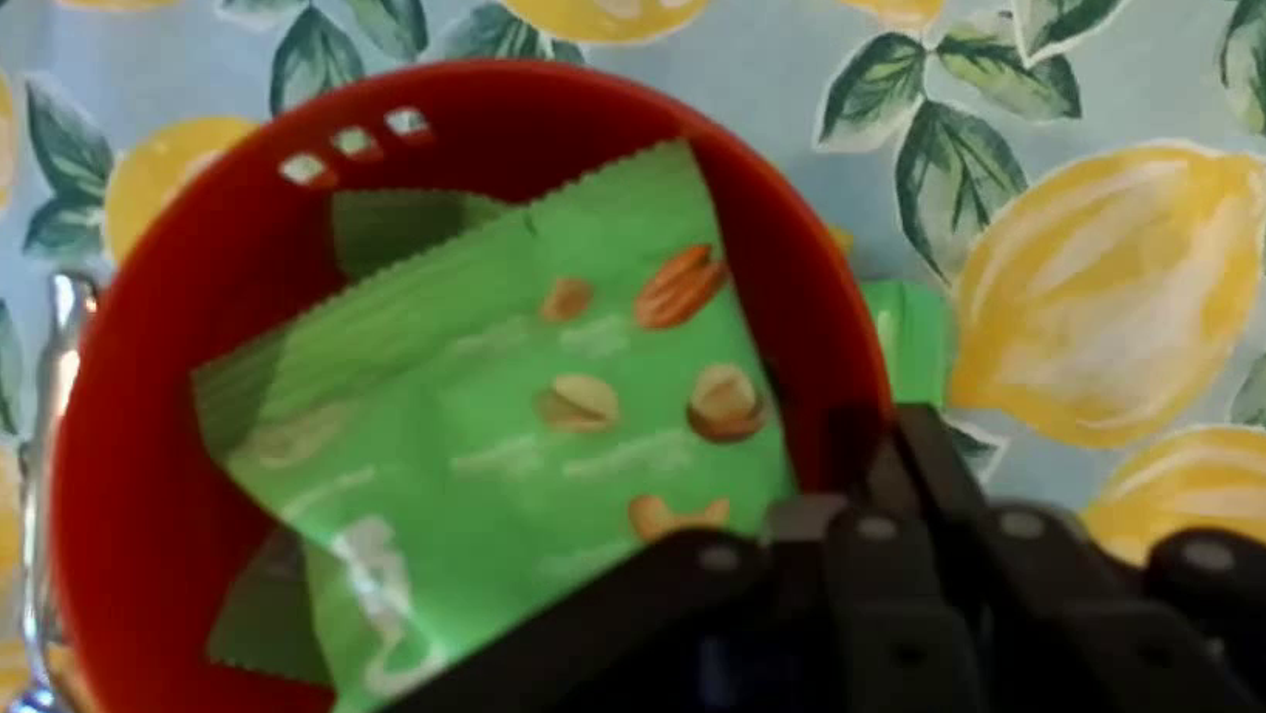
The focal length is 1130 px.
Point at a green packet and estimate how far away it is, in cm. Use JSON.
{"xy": [504, 413], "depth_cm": 15.8}
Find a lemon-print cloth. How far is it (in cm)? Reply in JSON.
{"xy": [1184, 57], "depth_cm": 28.1}
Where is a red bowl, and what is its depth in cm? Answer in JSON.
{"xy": [161, 529], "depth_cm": 16.5}
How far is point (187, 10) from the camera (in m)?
0.334
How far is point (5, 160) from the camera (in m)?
0.354
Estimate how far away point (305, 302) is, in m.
0.189
